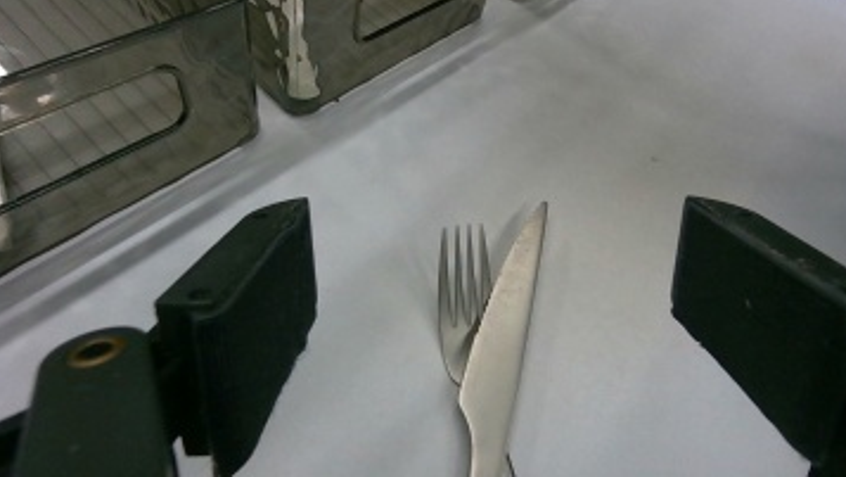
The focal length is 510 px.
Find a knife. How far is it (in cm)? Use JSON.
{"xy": [486, 392], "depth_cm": 19.0}
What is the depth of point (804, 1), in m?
0.449
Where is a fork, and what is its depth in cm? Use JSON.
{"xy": [463, 297], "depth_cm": 21.4}
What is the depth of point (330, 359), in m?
0.188
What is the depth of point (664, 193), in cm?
27.5
